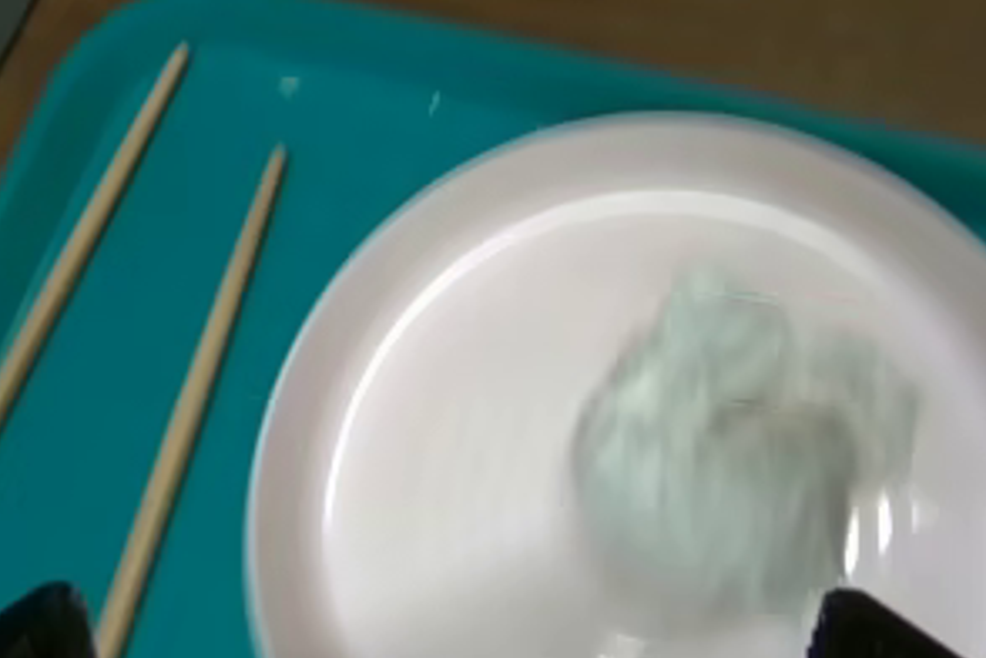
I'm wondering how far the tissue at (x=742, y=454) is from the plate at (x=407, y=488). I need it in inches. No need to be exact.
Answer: ~3 inches
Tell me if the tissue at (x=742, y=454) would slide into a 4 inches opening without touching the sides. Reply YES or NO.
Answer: YES
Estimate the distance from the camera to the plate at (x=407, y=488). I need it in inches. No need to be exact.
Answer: About 10 inches from the camera.
